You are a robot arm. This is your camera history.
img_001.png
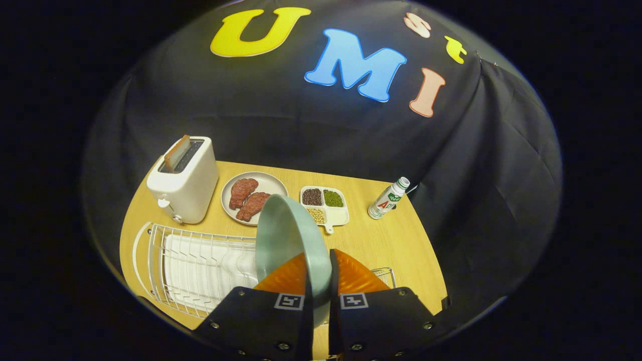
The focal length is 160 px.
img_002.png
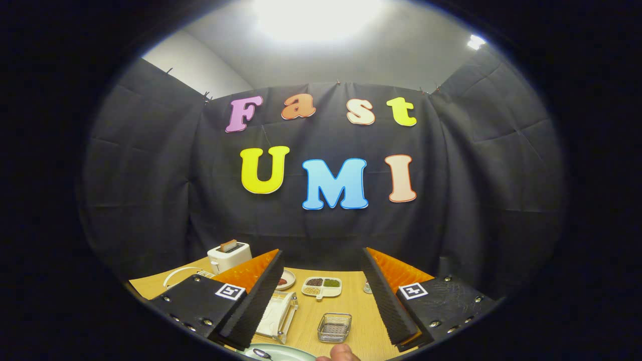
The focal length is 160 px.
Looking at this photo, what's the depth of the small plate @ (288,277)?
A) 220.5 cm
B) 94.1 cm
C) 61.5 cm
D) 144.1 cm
C) 61.5 cm
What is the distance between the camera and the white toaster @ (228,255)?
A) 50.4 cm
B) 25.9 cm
A) 50.4 cm
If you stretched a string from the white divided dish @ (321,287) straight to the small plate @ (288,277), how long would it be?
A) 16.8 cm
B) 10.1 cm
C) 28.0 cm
A) 16.8 cm
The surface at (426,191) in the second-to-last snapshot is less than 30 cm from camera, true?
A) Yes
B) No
B) No
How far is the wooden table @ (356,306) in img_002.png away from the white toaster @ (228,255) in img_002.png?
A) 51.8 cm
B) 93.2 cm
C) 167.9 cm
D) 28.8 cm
A) 51.8 cm
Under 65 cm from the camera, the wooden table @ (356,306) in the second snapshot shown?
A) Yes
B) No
A) Yes
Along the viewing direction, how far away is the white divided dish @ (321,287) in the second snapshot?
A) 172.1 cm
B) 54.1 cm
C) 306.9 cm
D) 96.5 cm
B) 54.1 cm
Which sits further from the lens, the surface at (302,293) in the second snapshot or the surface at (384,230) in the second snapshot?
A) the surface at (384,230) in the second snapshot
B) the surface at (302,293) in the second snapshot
A) the surface at (384,230) in the second snapshot
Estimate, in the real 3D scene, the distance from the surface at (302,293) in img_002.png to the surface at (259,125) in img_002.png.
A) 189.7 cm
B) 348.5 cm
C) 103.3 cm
C) 103.3 cm
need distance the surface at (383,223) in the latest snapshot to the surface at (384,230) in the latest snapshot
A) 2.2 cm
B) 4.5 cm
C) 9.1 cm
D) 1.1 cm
B) 4.5 cm
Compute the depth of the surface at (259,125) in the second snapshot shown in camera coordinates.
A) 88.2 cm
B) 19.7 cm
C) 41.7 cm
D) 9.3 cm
A) 88.2 cm
